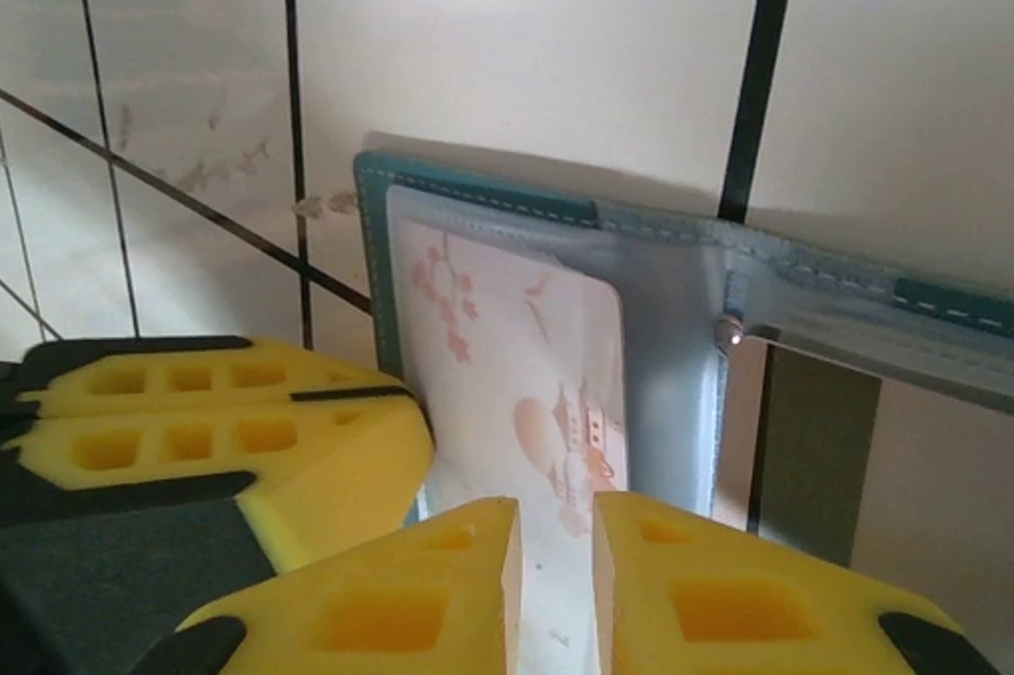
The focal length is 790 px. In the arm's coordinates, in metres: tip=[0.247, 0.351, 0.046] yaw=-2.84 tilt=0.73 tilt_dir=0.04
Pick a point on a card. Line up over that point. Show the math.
Card: pixel (511, 336)
Going straight down, the gripper lands at: (681, 441)
Offset right in the image ≈ -0.031 m
Offset up in the image ≈ 0.009 m
Image right, in the arm's axes = (cos(yaw), sin(yaw)) = (cos(-2.84), sin(-2.84)) = (-0.955, -0.297)
Image up, in the arm's axes = (-sin(yaw), cos(yaw)) = (0.297, -0.955)
Move = offset right × image right + offset up × image up = -0.031 × (-0.955, -0.297) + 0.009 × (0.297, -0.955) = (0.032, 0.001) m
Goal = tip + move = (0.247, 0.351) + (0.032, 0.001) = (0.279, 0.352) m
Distance to move = √(0.032² + 0.001²) = 0.032 m
Lined up before moving (within 0.02 m)? 0.032 ≥ 0.02, so no
